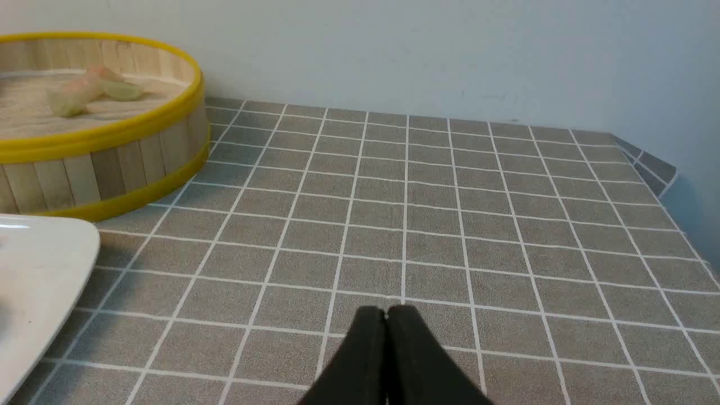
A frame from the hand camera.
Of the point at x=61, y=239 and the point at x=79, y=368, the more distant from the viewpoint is the point at x=61, y=239.
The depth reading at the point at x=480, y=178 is 497 millimetres.
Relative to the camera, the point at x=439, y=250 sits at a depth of 396 millimetres.
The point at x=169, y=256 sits 366 millimetres from the camera.
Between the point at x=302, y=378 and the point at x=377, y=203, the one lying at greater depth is the point at x=377, y=203.
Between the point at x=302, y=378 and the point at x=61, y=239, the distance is 192 millimetres.
